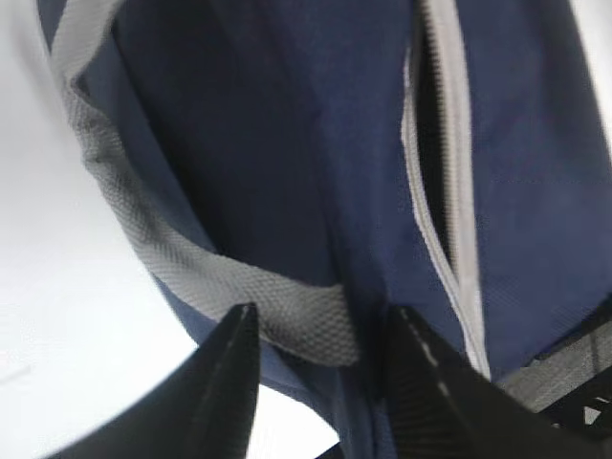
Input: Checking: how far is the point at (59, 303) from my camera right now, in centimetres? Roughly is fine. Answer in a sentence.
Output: In this image, the depth of the point at (59, 303) is roughly 26 centimetres.
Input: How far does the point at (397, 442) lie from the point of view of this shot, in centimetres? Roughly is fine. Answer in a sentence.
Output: The camera sees the point at (397, 442) at a depth of 11 centimetres.
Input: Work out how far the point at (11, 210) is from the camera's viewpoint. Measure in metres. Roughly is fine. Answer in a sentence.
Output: Measured from the camera, the point at (11, 210) is 0.25 metres away.
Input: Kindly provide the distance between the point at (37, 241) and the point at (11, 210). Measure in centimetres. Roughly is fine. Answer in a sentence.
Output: A straight line from the point at (37, 241) to the point at (11, 210) would be 2 centimetres long.
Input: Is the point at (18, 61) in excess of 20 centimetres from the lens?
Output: Yes
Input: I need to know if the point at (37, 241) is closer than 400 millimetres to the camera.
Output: Yes
